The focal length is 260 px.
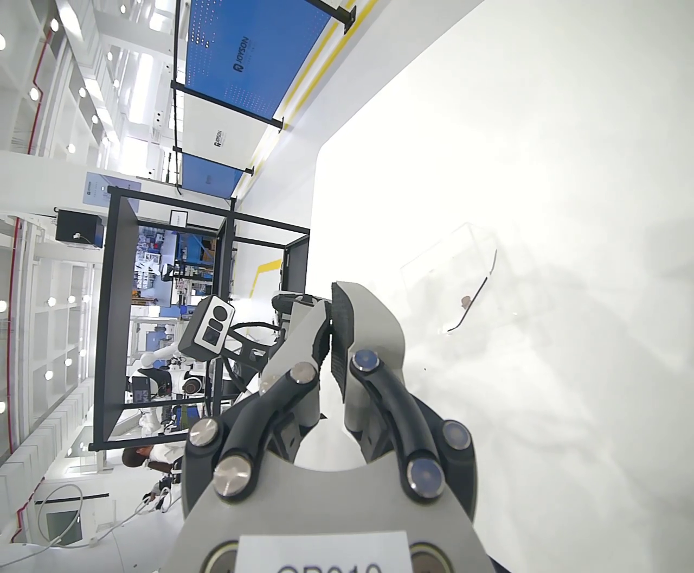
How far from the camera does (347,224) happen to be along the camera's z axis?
1.683 feet

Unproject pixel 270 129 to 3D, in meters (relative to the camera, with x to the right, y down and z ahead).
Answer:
(-1.064, -2.488, 3.748)

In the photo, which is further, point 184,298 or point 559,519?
point 184,298

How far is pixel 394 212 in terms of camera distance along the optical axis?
0.396 meters

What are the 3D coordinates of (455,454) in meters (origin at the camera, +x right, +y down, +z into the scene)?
(0.029, 0.041, 0.066)

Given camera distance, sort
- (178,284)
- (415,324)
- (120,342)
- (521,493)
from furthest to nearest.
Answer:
(178,284)
(120,342)
(415,324)
(521,493)

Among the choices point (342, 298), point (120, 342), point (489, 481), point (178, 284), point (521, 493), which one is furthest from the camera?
point (178, 284)

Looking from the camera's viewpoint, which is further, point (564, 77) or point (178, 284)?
point (178, 284)

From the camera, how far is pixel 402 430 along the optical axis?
6.8cm

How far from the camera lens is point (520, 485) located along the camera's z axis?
22.0 centimetres

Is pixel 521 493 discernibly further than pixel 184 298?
No

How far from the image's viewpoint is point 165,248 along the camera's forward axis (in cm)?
421.3

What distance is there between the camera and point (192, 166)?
4.261 meters

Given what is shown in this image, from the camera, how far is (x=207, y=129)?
142.56 inches

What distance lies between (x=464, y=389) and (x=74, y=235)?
5.183 meters

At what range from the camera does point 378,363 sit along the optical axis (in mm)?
84

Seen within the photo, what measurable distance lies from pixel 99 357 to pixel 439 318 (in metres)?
0.895

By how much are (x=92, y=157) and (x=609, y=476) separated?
21.105ft

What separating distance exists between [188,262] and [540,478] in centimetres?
493.7

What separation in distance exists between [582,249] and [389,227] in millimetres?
247

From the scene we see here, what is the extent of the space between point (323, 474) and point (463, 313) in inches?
10.35

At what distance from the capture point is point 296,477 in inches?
2.42

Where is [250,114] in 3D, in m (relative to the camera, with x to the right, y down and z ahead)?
(-1.220, -2.450, 3.339)
